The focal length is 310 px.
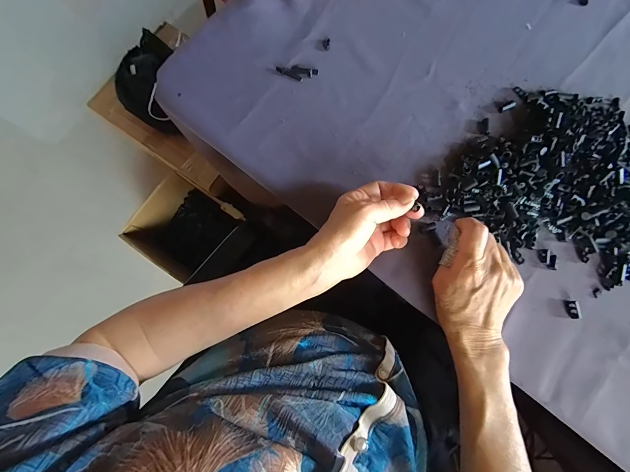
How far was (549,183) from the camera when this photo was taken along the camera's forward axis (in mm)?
323

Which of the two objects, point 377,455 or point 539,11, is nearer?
point 377,455

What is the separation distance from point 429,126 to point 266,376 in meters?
0.33

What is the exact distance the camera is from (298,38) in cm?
39.7

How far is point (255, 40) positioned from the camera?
39.8cm

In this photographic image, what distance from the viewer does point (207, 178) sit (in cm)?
70.2

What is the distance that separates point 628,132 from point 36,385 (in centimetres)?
61.0

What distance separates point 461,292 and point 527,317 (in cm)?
10.6

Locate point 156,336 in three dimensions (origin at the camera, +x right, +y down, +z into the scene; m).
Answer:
(-0.136, 0.088, 0.273)

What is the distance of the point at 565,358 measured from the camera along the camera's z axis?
30.4 cm

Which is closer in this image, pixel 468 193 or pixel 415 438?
pixel 415 438

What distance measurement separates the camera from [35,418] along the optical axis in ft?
0.64

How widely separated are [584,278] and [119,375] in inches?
17.91

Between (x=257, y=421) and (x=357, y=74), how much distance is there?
15.41 inches

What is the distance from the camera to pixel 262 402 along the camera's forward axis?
255 mm

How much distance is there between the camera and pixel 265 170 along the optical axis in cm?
36.9

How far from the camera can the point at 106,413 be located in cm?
22.2

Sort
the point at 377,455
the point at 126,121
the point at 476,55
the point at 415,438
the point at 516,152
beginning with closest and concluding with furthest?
the point at 377,455
the point at 415,438
the point at 516,152
the point at 476,55
the point at 126,121

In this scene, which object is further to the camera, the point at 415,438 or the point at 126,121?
the point at 126,121

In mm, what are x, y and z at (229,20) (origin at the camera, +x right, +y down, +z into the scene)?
(-111, -283, 411)

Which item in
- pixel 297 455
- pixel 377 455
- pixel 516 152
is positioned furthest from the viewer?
pixel 516 152

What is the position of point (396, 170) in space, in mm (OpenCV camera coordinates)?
(96, -76, 353)

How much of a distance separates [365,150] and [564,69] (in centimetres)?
27.0
